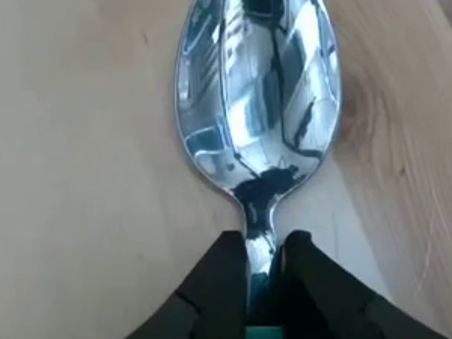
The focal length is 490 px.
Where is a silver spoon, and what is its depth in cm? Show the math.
Pixel: (256, 73)
Edge pixels: (181, 135), (333, 135)
Size in the image = 333 - 181 = 152 px
Real size ~ 3.3 cm
Depth = focal length * real size / size in the image = 490 * 3.3 / 152 = 10.6 cm
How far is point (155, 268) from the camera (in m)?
0.106
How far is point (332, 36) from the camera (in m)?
0.106
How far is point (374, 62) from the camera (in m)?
0.123
